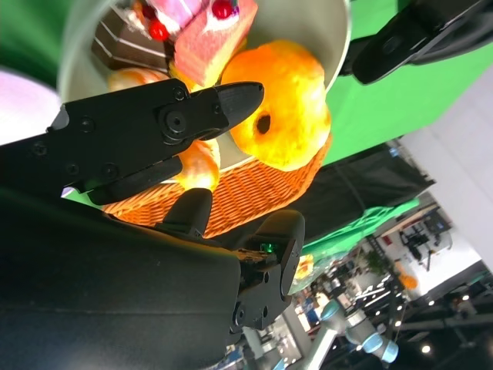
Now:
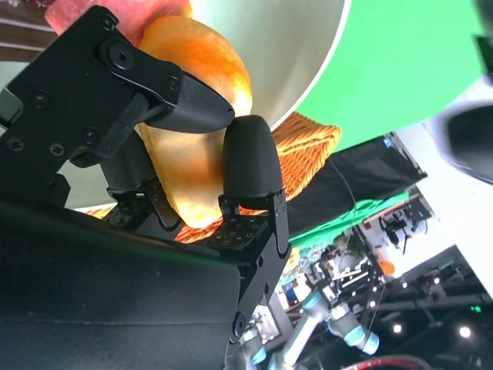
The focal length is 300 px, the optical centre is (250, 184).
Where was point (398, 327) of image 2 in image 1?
[427, 347]
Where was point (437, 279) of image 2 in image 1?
[466, 296]
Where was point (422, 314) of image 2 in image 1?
[452, 333]
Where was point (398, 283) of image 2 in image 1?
[424, 301]
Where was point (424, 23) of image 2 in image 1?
hidden
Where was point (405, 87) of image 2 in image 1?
[395, 98]
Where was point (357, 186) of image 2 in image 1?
[366, 194]
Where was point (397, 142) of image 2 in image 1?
[404, 151]
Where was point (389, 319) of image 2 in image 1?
[416, 339]
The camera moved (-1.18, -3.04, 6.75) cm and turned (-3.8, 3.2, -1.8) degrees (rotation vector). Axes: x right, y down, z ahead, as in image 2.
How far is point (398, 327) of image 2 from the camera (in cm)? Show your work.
Same point in image 1: (427, 347)
Lens distortion: small
With the camera's turn undone = (427, 347) rotated by (3.8, -3.2, 1.8) degrees = (395, 323)
Parallax in y = 323 − 327 = -4 px, too small to triangulate
Depth ≈ 507.4 cm
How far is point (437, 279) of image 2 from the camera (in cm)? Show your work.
Same point in image 1: (466, 296)
Lens distortion: small
With the camera's turn undone = (466, 296) rotated by (3.8, -3.2, 1.8) degrees = (434, 276)
Parallax in x = 434 − 437 = -3 px, too small to triangulate
Depth ≈ 494.2 cm
